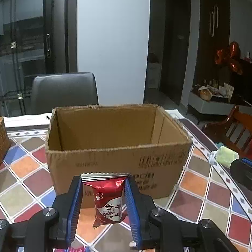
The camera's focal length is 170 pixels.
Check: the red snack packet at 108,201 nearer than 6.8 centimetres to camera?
no
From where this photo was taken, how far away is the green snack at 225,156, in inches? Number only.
5.4
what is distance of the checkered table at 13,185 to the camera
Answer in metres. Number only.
0.303
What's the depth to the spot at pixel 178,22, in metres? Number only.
2.576
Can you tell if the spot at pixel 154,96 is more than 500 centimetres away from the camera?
no
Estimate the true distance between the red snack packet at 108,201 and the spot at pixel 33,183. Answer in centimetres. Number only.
29.8
